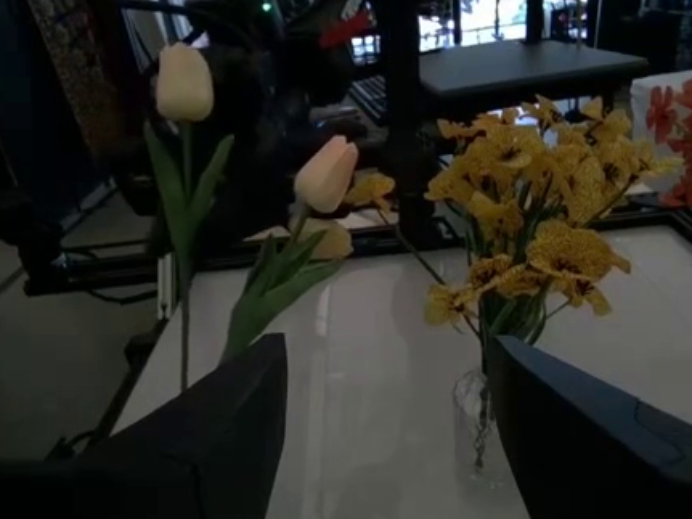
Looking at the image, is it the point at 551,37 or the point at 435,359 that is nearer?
the point at 435,359

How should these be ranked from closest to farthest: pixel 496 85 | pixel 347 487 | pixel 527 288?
pixel 527 288, pixel 347 487, pixel 496 85

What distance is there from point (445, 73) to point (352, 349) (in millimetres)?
852

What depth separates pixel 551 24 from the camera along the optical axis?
4.528 feet

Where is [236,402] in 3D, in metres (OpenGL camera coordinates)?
(-0.015, -0.020, -0.072)

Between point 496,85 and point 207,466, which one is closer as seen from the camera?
point 207,466

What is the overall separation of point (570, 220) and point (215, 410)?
23.4cm

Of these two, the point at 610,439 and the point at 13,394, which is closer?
the point at 610,439

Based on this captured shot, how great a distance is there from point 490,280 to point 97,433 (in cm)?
45.4

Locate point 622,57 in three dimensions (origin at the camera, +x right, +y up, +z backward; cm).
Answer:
(60.4, 44.3, -113.1)

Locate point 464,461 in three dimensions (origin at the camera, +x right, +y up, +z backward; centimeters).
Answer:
(10.0, -17.1, -43.5)

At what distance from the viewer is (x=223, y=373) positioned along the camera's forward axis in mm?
83

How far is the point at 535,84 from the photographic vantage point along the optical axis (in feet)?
3.480

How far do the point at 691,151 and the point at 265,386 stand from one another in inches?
14.59

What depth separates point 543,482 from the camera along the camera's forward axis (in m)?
0.083

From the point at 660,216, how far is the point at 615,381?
37.0 centimetres

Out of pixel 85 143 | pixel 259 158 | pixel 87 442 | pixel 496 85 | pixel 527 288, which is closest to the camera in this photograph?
pixel 527 288

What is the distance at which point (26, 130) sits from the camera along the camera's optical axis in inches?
122.64

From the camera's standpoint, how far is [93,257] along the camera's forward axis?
85.1 cm

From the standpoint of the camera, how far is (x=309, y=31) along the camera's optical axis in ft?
1.478

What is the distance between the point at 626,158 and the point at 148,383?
52.4cm

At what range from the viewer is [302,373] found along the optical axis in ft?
1.877

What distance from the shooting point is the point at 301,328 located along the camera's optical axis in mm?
648
